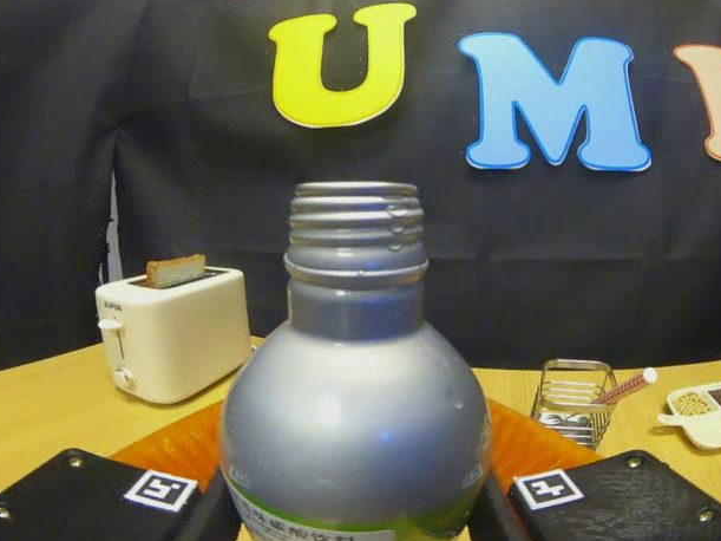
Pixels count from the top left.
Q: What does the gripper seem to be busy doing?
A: It seems to be holding or picking up a silvery, round-bodied bottle.
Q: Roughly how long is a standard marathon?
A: About 42 kilometres
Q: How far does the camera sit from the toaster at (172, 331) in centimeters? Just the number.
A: 42
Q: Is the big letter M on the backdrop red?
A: No, the letter M is blue.
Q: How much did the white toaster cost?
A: I can't tell its price from the photo.
